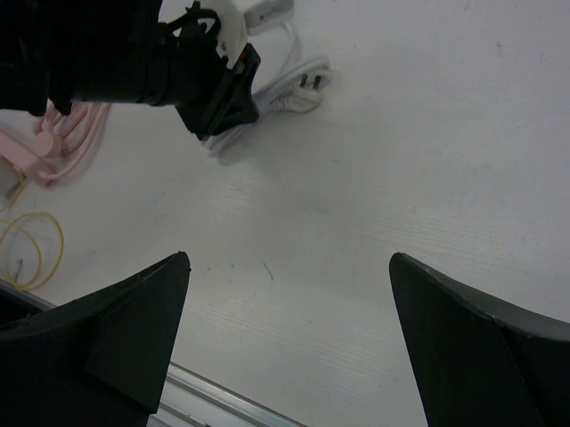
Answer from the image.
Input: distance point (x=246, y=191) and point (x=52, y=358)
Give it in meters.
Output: The distance is about 0.355 m.
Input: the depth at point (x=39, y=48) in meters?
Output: It's roughly 0.207 m from the lens.
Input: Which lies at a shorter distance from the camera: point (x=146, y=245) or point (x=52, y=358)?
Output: It looks like point (x=52, y=358) is nearer.
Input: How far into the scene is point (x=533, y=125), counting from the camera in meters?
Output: Around 0.336 m.
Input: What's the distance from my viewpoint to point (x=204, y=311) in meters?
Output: Close to 0.403 m.
